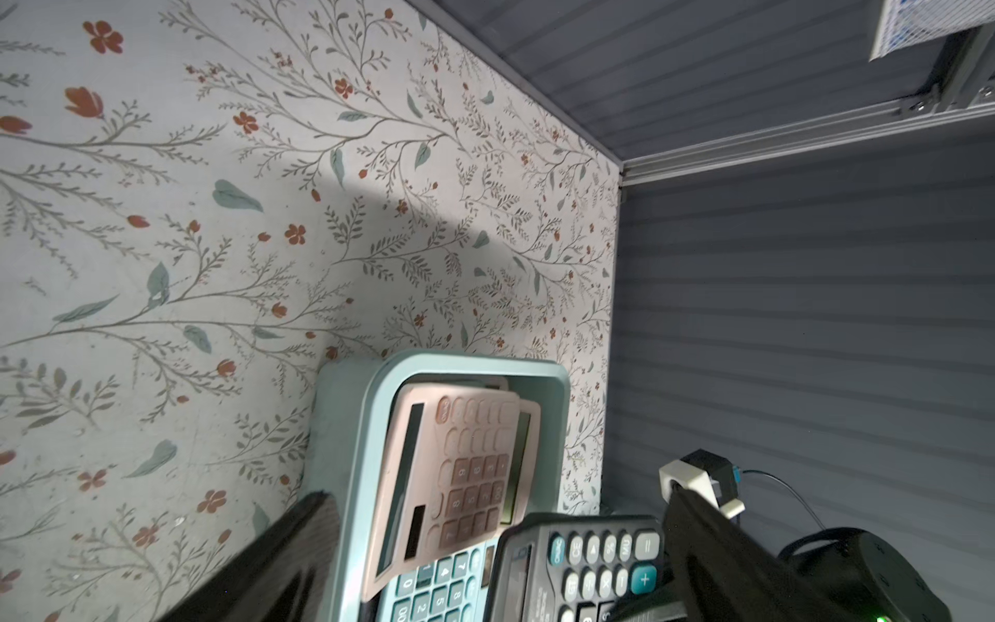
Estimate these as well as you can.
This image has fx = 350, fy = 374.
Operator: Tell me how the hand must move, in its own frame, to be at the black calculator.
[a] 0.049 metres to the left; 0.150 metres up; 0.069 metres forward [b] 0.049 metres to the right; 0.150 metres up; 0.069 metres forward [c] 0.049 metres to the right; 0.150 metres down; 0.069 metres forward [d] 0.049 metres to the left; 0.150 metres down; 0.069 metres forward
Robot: [c]
